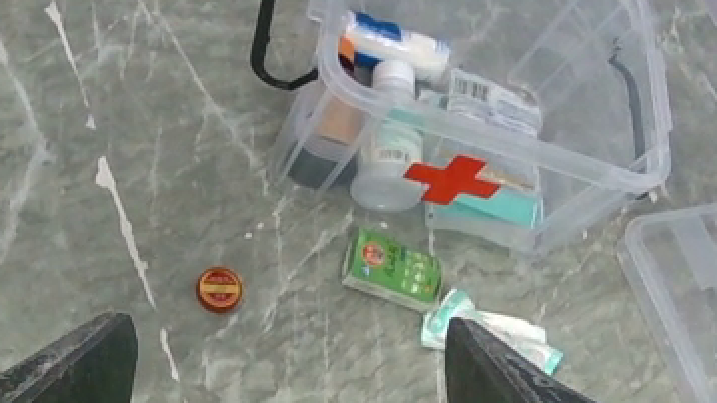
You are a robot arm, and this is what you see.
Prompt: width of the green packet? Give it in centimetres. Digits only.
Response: 3.5

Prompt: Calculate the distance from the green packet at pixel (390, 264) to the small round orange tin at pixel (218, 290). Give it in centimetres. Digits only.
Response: 10.6

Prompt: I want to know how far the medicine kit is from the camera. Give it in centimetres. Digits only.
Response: 58.8

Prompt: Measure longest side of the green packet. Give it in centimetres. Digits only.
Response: 6.5

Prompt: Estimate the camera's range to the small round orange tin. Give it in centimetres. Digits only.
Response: 44.9

